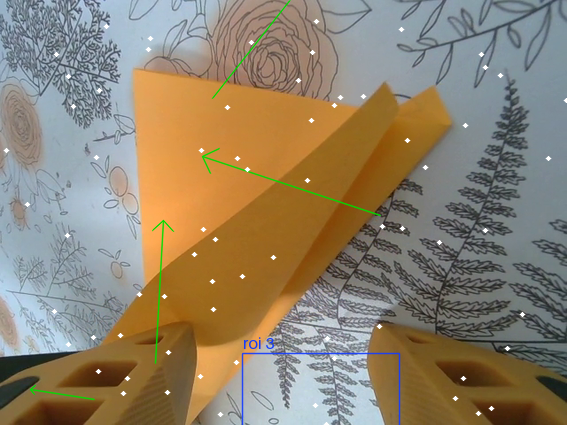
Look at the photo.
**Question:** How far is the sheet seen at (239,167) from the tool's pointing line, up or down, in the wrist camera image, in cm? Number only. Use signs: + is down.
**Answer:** -3.9

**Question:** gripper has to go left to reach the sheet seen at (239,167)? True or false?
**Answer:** true

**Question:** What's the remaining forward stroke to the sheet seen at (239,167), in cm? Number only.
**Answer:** 2.6

